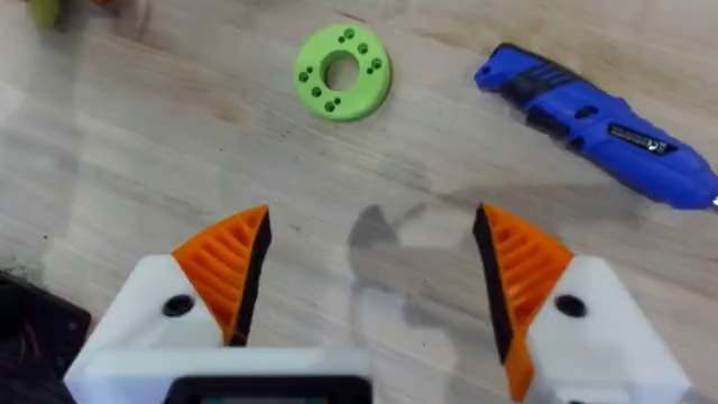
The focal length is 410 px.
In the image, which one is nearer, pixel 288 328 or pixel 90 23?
pixel 288 328

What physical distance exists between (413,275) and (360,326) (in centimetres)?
7.0

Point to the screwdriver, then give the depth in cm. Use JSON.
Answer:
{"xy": [594, 110], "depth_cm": 30.9}

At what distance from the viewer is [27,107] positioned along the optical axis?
455 millimetres

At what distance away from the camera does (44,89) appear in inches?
17.79

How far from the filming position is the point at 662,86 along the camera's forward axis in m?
0.346

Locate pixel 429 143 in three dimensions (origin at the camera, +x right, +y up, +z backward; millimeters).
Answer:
(60, 49, -379)

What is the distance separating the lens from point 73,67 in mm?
447

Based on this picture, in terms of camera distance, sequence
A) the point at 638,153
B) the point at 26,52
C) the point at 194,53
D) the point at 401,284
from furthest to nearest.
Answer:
the point at 26,52, the point at 194,53, the point at 401,284, the point at 638,153

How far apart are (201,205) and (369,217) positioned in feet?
0.571

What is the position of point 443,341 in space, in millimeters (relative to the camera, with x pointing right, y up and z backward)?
(72, -133, -374)

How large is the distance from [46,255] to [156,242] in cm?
13.6

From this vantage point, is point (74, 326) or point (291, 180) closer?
point (291, 180)

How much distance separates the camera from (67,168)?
44.6 centimetres

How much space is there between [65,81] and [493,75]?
44.7cm

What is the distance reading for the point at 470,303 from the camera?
371 mm

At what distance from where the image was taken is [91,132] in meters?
0.442

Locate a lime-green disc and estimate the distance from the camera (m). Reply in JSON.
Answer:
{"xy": [341, 73], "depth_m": 0.391}

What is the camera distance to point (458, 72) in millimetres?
375
